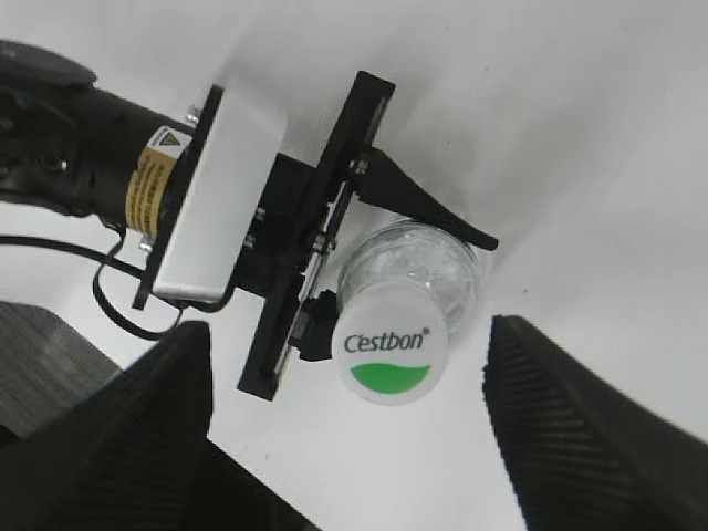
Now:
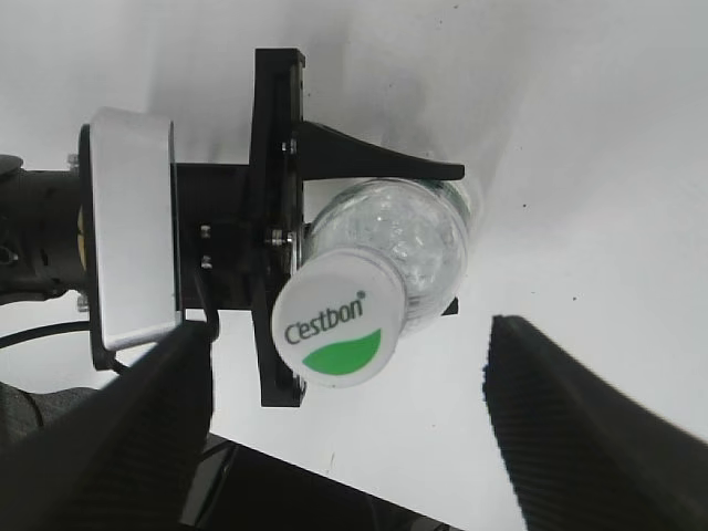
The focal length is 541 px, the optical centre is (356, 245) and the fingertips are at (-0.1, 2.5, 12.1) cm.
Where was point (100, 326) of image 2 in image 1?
[157, 269]
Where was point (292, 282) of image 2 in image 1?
[367, 299]
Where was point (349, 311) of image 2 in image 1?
[410, 341]
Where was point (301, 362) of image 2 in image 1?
[349, 369]
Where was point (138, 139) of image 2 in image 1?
[259, 122]
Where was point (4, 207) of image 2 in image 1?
[76, 116]
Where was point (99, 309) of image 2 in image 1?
[163, 254]
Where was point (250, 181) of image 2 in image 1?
[312, 184]
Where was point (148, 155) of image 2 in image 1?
[262, 137]
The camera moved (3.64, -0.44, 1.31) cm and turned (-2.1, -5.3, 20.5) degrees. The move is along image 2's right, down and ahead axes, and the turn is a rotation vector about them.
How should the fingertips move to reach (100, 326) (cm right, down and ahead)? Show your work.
In image 1: (157, 269)
Lens distortion: small
Without the rotation = (157, 269) rotated by (2.1, 5.3, -20.5) degrees = (228, 307)
Shift in x = 228 - 100 = 128 px
Pixels from centre = 228 - 356 = -128 px
Depth = (focal length * move right - pixels from centre * move ahead) / shift = (541 * 3.64 - (-128) * 1.31) / 128 = (1969.24 - (-167.68)) / 128 = 2136.92 / 128 = 16.7 cm
Right of the camera = (x - centre x) * depth / focal length = (100 - 356) * 16.7 / 541 = -7.9 cm
Down from the camera = (y - centre y) * depth / focal length = (326 - 245) * 16.7 / 541 = 2.5 cm
From the fingertips = (right, down, depth) - fingertips = (-7.9, 2.5, 16.7) - (-0.1, 2.5, 12.1) = (-7.8, 0.0, 4.6) cm
Would the fingertips close on that exact spot? no
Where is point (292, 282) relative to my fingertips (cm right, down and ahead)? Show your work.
In image 1: (367, 299)
Lens distortion: small
Without the rotation = (367, 299) rotated by (2.1, 5.3, -20.5) degrees = (431, 264)
Shift in x = 431 - 292 = 139 px
Pixels from centre = 431 - 356 = 75 px
Depth = (focal length * move right - pixels from centre * move ahead) / shift = (541 * 3.64 - 75 * 1.31) / 139 = (1969.24 - 98.25) / 139 = 1870.99 / 139 = 13.5 cm
Right of the camera = (x - centre x) * depth / focal length = (292 - 356) * 13.5 / 541 = -1.6 cm
Down from the camera = (y - centre y) * depth / focal length = (282 - 245) * 13.5 / 541 = 0.9 cm
From the fingertips = (right, down, depth) - fingertips = (-1.6, 0.9, 13.5) - (-0.1, 2.5, 12.1) = (-1.5, -1.6, 1.4) cm
Would the fingertips close on that exact spot? no
